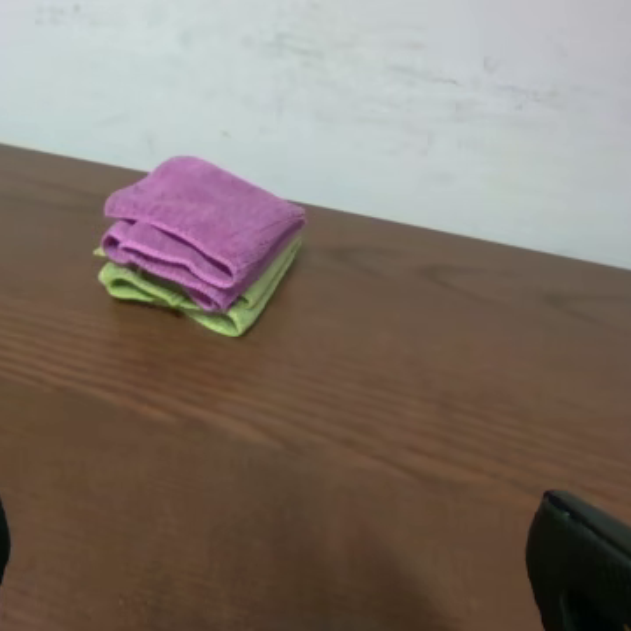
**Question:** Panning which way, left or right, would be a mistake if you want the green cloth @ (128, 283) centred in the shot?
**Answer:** right

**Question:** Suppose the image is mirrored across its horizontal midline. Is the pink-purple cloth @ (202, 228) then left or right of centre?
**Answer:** left

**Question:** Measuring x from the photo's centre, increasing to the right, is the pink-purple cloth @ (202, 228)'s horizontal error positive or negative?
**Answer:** negative

